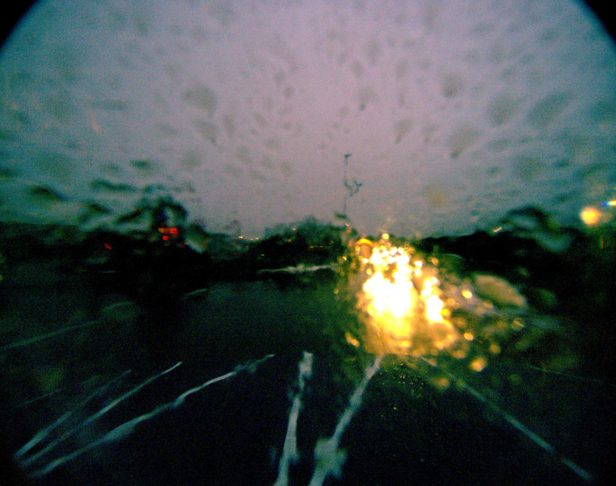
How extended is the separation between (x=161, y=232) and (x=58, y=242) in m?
82.8

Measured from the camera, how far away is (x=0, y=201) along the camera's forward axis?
49.3 metres

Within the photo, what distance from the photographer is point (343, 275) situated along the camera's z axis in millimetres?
15849

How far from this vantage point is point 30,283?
1206 centimetres

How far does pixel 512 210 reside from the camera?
2573 inches

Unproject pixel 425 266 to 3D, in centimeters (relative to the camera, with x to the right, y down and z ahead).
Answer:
(923, 166, 1717)

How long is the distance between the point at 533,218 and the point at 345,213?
7605 cm

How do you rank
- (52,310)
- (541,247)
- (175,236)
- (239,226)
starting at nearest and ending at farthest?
(52,310), (541,247), (175,236), (239,226)

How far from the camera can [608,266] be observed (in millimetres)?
2389

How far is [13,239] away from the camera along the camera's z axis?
55041mm

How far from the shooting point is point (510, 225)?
64339mm

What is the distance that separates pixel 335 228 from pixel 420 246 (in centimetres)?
1626

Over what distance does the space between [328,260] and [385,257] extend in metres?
6.31

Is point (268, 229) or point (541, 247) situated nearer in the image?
point (541, 247)

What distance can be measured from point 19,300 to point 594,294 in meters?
14.2

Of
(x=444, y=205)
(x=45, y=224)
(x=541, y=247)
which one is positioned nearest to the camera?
(x=541, y=247)

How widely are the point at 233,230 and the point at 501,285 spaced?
37.5m

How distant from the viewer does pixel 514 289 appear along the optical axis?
6.23m

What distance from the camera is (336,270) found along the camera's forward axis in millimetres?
14162

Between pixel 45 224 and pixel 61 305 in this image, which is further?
pixel 45 224

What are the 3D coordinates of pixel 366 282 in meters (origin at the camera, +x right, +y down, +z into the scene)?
(2.65, 1.74, 9.98)

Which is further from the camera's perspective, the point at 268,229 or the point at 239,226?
the point at 268,229

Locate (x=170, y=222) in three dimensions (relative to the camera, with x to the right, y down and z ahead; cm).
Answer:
(-933, -154, 1458)
